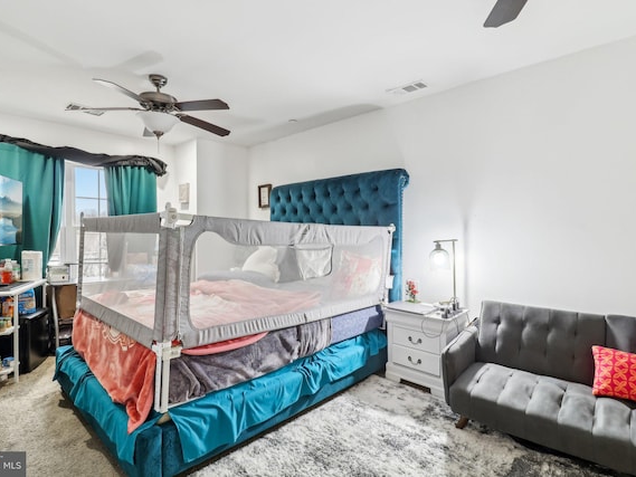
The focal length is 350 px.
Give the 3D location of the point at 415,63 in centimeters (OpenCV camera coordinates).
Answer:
(71, -128, 255)

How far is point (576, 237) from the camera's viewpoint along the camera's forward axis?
2.45m

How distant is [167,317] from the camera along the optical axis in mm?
1624

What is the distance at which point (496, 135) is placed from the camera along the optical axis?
2.76 metres

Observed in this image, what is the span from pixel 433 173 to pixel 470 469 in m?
2.21

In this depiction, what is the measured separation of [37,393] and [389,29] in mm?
3609

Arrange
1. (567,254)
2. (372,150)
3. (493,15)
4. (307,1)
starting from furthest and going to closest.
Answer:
(372,150) > (567,254) > (307,1) > (493,15)

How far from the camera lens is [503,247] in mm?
2753

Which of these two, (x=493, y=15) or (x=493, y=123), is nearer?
(x=493, y=15)

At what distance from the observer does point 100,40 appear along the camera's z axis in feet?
7.01

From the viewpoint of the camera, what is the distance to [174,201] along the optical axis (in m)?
4.67

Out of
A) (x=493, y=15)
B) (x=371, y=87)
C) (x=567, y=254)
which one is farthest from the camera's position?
(x=371, y=87)

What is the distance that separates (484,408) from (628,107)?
6.87ft

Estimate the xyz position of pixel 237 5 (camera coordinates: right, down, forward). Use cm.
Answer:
(-44, -127, 187)

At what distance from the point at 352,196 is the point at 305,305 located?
58.1 inches

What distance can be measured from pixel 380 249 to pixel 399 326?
2.17ft

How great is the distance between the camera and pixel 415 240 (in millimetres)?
3238

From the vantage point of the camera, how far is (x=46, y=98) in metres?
3.02

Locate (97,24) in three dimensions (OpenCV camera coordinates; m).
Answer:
(-1.29, -1.25, 1.97)

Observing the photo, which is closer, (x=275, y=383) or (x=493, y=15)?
(x=493, y=15)

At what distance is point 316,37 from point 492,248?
2.04 metres

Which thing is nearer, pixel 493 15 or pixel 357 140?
pixel 493 15

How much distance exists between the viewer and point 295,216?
4036mm
